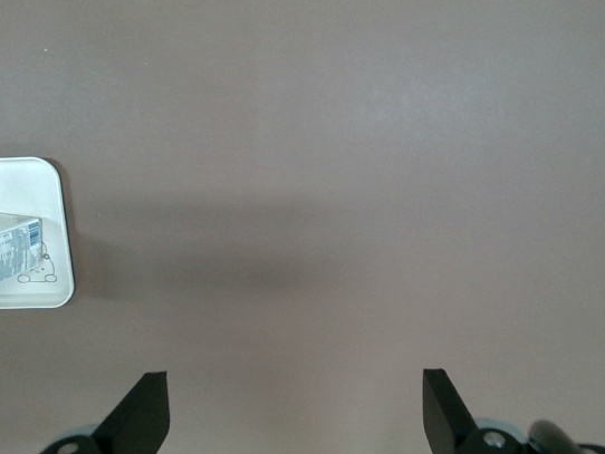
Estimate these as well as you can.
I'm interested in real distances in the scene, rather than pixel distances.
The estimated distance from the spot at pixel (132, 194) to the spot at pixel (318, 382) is 387 mm.
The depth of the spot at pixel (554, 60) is 535 mm.
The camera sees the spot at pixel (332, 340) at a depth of 637 mm.
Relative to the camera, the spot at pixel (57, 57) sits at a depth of 595 mm.
